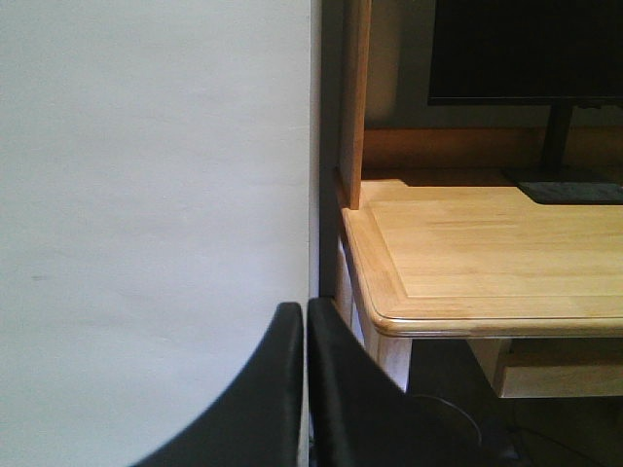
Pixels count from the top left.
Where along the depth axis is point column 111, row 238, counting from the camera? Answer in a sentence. That's 78.3 centimeters.
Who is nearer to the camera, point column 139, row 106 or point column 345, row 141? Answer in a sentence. That would be point column 139, row 106.
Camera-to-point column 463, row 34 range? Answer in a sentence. The depth is 74.5 centimeters.
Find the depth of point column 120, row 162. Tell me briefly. 73.3 centimeters.
